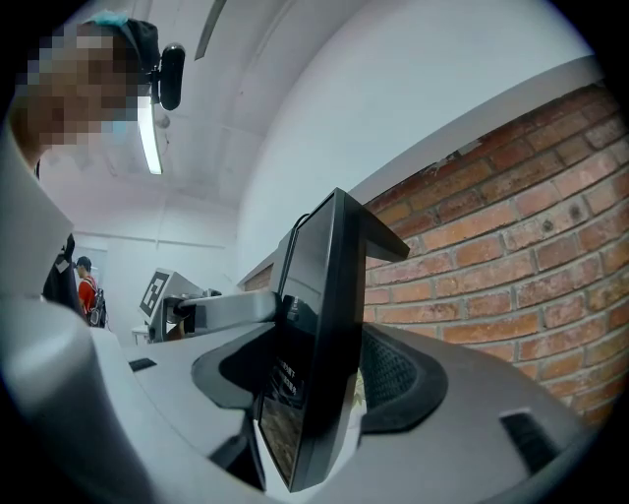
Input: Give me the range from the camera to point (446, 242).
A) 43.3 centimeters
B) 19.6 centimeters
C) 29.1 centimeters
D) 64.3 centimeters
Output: C)
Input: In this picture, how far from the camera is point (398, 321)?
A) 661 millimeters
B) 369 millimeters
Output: B)
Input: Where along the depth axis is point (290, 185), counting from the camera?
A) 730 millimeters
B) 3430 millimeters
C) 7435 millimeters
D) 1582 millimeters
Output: A)
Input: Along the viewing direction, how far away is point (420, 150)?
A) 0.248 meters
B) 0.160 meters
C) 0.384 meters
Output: A)
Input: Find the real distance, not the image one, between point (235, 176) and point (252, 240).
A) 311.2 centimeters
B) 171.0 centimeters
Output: B)
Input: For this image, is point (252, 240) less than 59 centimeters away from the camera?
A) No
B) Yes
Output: A)
